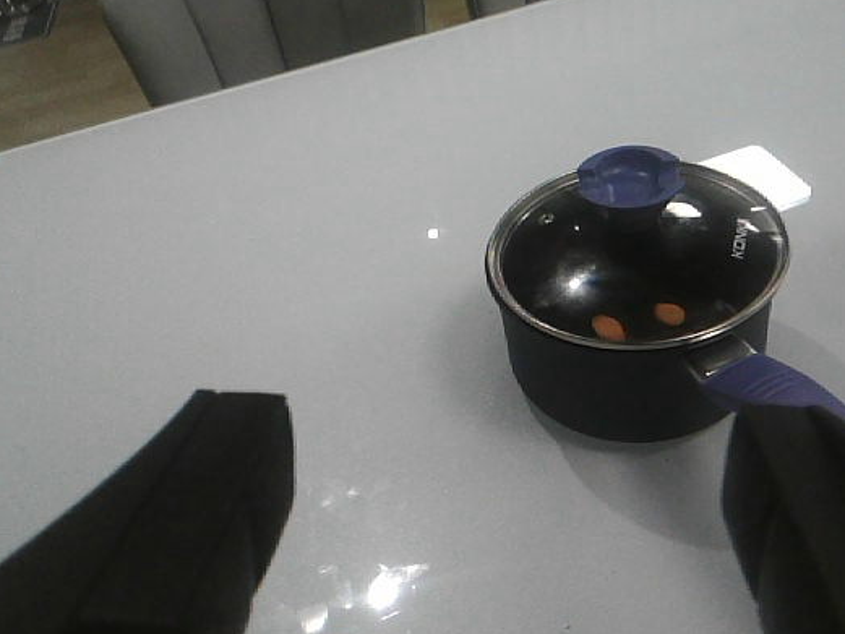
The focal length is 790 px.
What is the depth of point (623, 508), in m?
0.433
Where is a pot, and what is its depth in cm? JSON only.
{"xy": [610, 347], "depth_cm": 40.5}
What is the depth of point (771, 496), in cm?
9.1
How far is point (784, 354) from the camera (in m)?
0.500
